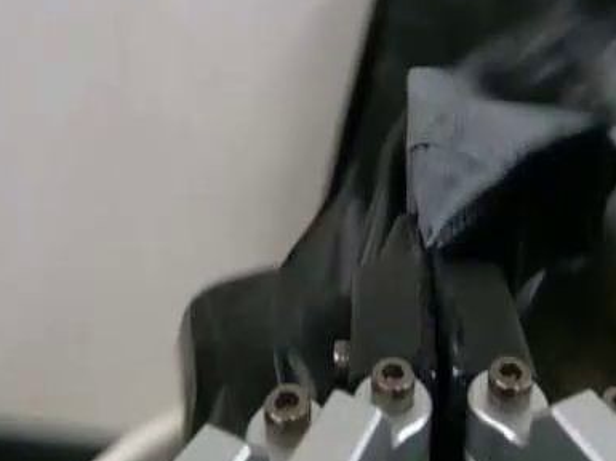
**Question:** 0.3 meters: is the point at 95,447 farther than that from the camera?
**Answer:** yes

**Question:** Please report the distance between the lens and the point at 176,87. A rough figure will do.
**Answer:** The estimated depth of the point at 176,87 from the camera is 0.41 meters.

**Question:** I'd like the distance from the camera to the point at 152,221. A rough figure will do.
**Answer:** The depth of the point at 152,221 is 0.44 meters.

**Question:** The point at 117,317 is how far from the camera? A rough figure will do.
**Answer:** In this image, the depth of the point at 117,317 is roughly 0.46 meters.

